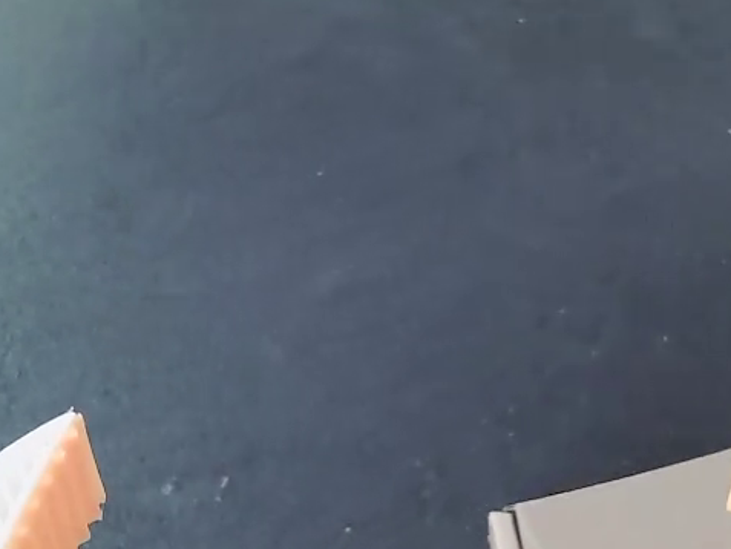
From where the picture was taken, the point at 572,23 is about 17 in away.
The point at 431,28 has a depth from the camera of 17 in.
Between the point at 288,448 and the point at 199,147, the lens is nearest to the point at 288,448.
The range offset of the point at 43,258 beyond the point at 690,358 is 3 in.
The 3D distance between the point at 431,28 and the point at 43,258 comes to 9 in.
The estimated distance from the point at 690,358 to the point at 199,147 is 10 in.
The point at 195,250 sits 15 in from the camera.
